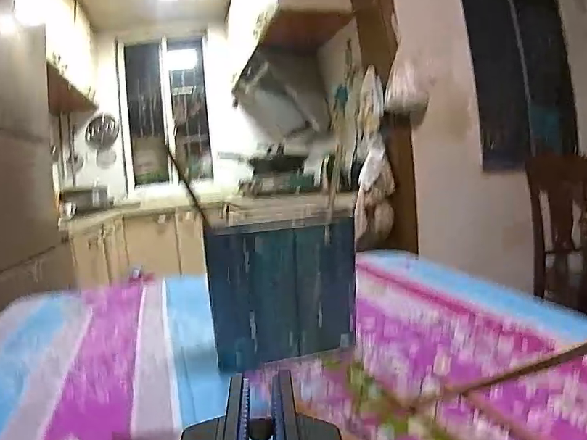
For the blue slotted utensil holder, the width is 13.8 cm.
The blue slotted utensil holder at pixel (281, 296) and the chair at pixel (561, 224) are 193.7 cm apart.
